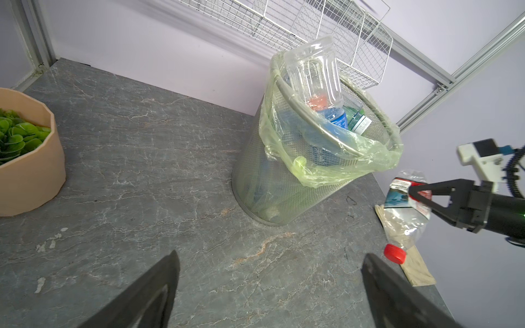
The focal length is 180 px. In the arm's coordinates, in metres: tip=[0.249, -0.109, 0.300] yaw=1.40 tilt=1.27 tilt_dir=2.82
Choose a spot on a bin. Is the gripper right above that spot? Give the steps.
Bin: pixel (274, 198)
Spot straight below the gripper: (179, 325)
Offset right in the picture ≈ 0.111 m
Offset up in the picture ≈ 0.176 m
Picture right, in the arm's axes = (cos(yaw), sin(yaw)) = (cos(1.40), sin(1.40)) = (0.170, 0.985)
Picture up, in the arm's axes = (-sin(yaw), cos(yaw)) = (-0.985, 0.170)
Move = offset right × picture right + offset up × picture up = 0.111 × (0.170, 0.985) + 0.176 × (-0.985, 0.170) = (-0.154, 0.139) m
New position = tip + move = (0.249, -0.109) + (-0.154, 0.139) = (0.095, 0.030) m
Length of the move = √((-0.154)² + 0.139²) = 0.207 m
Lined up (within 0.02 m)? 0.207 ≥ 0.02, so no
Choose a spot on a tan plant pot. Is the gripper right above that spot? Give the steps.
Tan plant pot: pixel (46, 173)
Spot straight below the gripper: (179, 325)
Offset right in the picture ≈ -0.229 m
Offset up in the picture ≈ 0.140 m
Picture right, in the arm's axes = (cos(yaw), sin(yaw)) = (cos(1.40), sin(1.40)) = (0.170, 0.985)
Picture up, in the arm's axes = (-sin(yaw), cos(yaw)) = (-0.985, 0.170)
Move = offset right × picture right + offset up × picture up = -0.229 × (0.170, 0.985) + 0.140 × (-0.985, 0.170) = (-0.177, -0.202) m
New position = tip + move = (0.249, -0.109) + (-0.177, -0.202) = (0.072, -0.311) m
Length of the move = √((-0.177)² + (-0.202)²) = 0.269 m
Lined up (within 0.02 m)? 0.269 ≥ 0.02, so no
